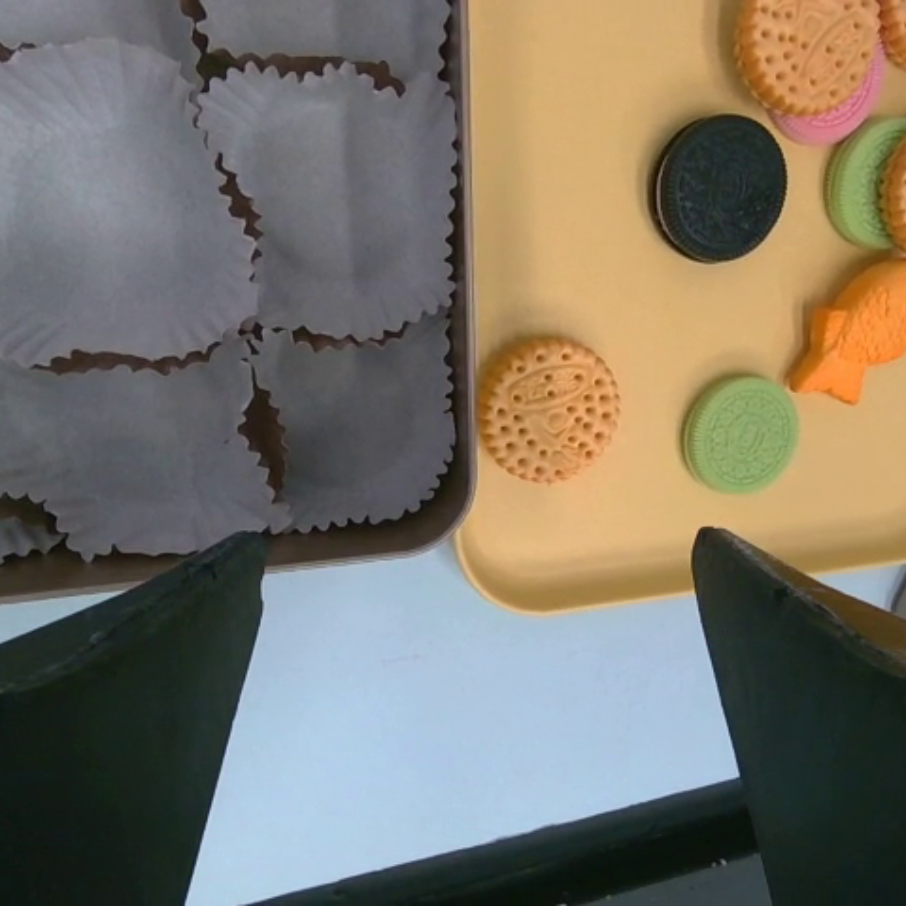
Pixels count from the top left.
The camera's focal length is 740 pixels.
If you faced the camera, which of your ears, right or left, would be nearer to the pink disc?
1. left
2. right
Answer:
1
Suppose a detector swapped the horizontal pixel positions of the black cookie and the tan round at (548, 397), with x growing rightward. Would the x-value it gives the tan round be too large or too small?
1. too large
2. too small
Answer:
1
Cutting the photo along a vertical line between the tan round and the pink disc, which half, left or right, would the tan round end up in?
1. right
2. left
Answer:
2
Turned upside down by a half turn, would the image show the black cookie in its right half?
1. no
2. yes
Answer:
1
